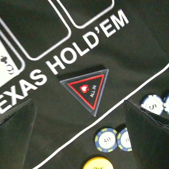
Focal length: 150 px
6 inches: is the triangle at (87, 89) farther than that from the camera? Answer yes or no.

yes

checking depth order, pixel (41, 87) or pixel (157, 85) nearer the camera?

pixel (41, 87)

Check: pixel (135, 93) nearer than 21 inches to camera? Answer yes or no.

yes

Tell me the distance from the viewpoint to pixel (67, 55). Report lengths in inches. Number only.

8.5

Estimate how far from the lens pixel (2, 72) is. Report lengths in inches. Number only.

7.9

How far from the camera would you say pixel (66, 106) is? Report lengths in inches. Number only.

8.8

